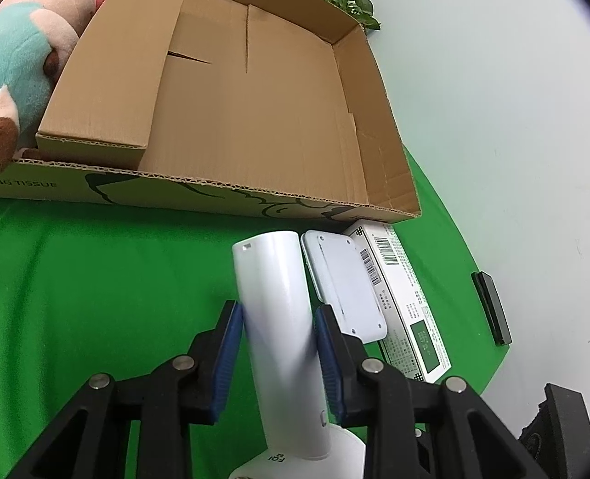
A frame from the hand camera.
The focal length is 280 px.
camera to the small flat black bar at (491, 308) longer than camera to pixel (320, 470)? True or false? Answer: true
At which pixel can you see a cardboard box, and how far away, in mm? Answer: (275, 111), 287 mm
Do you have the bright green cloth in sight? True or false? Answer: true
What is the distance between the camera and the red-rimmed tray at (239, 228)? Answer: I can't answer that: there isn't a red-rimmed tray in the photo.
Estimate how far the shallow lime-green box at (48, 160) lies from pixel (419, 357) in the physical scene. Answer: I don't see the shallow lime-green box anywhere in the frame.
